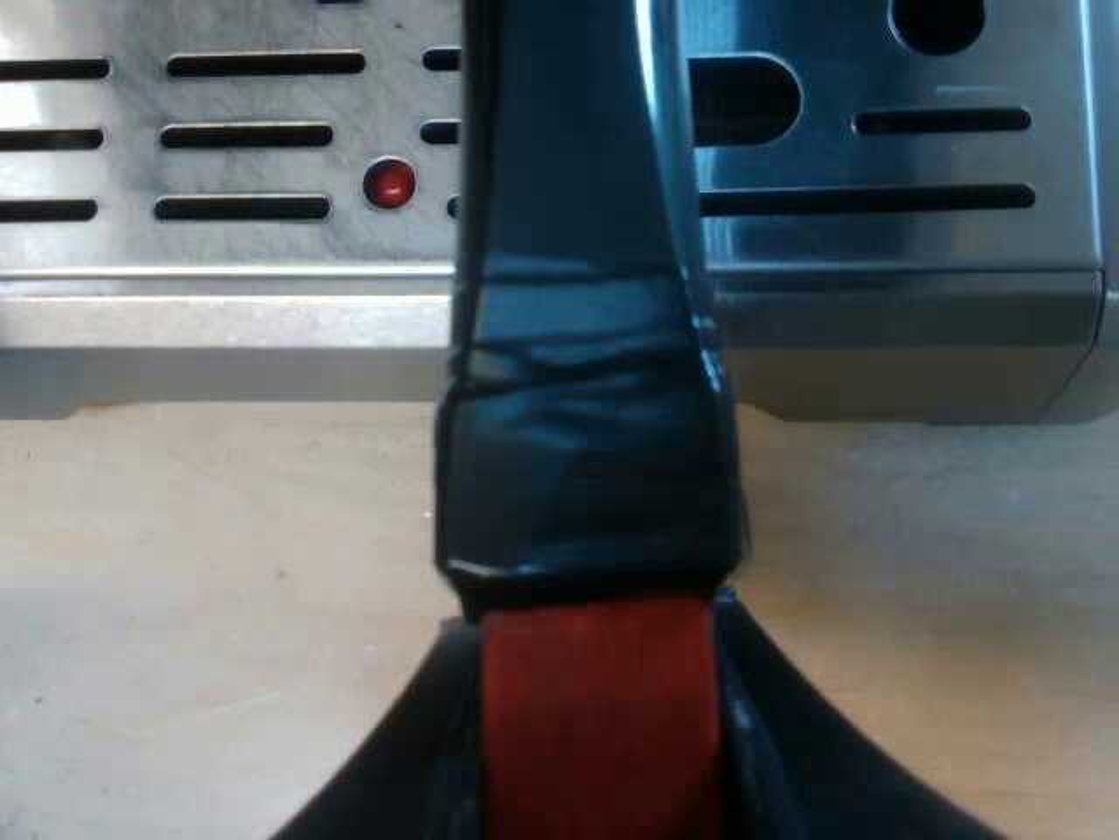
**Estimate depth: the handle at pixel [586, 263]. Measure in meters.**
0.096

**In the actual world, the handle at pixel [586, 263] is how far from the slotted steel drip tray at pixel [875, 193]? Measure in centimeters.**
13.4

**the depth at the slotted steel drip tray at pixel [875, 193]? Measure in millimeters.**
212

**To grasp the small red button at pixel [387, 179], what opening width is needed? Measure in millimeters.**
10

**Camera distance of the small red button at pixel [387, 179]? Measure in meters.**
0.220

